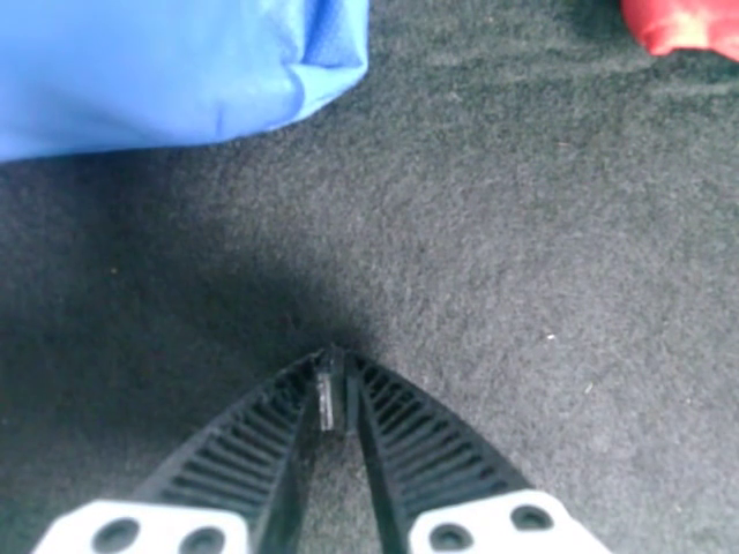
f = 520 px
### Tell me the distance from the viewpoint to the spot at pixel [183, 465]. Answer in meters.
~0.087 meters.

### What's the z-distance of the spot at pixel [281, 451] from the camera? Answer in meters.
~0.091 meters.

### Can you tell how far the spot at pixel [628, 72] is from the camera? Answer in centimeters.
~12.0 centimeters.

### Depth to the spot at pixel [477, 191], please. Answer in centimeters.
~12.2 centimeters.

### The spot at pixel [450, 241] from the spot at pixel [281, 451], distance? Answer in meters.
~0.060 meters.

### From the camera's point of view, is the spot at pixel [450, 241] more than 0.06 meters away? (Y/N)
Y.

